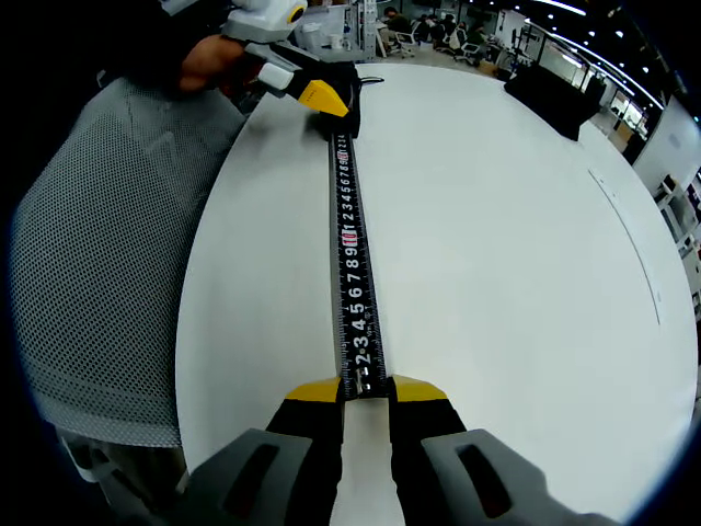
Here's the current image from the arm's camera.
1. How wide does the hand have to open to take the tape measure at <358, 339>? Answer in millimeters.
About 23 millimetres
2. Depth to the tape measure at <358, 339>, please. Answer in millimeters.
About 123 millimetres
